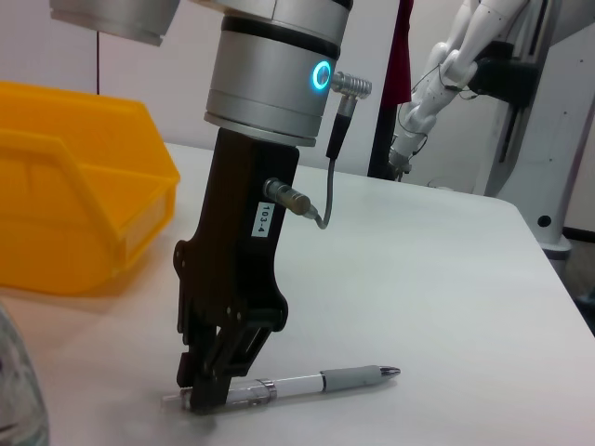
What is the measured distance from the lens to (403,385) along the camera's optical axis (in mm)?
366

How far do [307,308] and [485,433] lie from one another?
0.511 ft

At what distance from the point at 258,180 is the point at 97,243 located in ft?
0.57

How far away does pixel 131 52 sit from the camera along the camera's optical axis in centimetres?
79.0

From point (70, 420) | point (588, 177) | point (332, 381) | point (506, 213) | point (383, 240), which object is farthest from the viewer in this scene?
point (588, 177)

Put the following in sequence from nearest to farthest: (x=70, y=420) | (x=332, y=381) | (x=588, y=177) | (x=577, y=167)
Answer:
1. (x=70, y=420)
2. (x=332, y=381)
3. (x=577, y=167)
4. (x=588, y=177)

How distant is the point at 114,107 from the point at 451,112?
2107 millimetres

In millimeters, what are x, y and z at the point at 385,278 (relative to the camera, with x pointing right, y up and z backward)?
(83, -47, -501)

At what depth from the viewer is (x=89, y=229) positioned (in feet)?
1.24

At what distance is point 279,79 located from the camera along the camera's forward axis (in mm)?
249

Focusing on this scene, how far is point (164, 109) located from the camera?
816 mm

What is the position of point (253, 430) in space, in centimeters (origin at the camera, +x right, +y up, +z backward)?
(-2.1, -11.2, -31.2)

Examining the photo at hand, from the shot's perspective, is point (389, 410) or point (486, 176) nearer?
point (389, 410)

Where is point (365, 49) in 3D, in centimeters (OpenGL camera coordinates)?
(9.8, 23.3, -75.3)

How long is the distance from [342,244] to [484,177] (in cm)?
164.6

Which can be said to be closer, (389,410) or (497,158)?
(389,410)

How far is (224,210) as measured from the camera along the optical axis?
0.27 meters

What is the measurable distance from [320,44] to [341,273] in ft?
0.92

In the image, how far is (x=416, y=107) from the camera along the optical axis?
190.3 centimetres

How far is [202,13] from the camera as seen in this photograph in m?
0.76

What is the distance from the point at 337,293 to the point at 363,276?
4.4cm

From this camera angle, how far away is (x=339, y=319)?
429mm

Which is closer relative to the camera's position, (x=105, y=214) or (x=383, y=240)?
(x=105, y=214)
